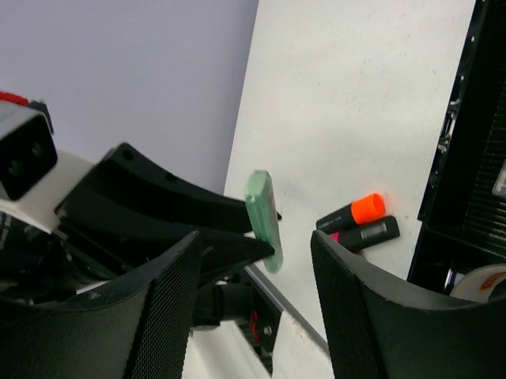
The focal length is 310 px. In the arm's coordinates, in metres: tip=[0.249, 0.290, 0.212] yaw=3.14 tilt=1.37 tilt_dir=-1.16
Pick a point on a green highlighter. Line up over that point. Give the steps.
Green highlighter: pixel (261, 205)
Where the gripper would land: (456, 243)
Error right in the picture: about -0.013 m
Error up in the picture: about 0.016 m
Picture right, in the arm's axes = (cos(yaw), sin(yaw)) = (cos(3.14), sin(3.14)) = (-1.000, 0.002)
Picture up, in the arm's axes = (-sin(yaw), cos(yaw)) = (-0.002, -1.000)
Move = error right * picture right + error up * picture up = -0.013 * (-1.000, 0.002) + 0.016 * (-0.002, -1.000) = (0.013, -0.016) m
New position = tip + move = (0.249, 0.290) + (0.013, -0.016) = (0.262, 0.274) m
Distance to move = sqrt(0.013^2 + (-0.016)^2) = 0.021 m
Lined up before the move (within 0.02 m)? 0.021 >= 0.02, so no
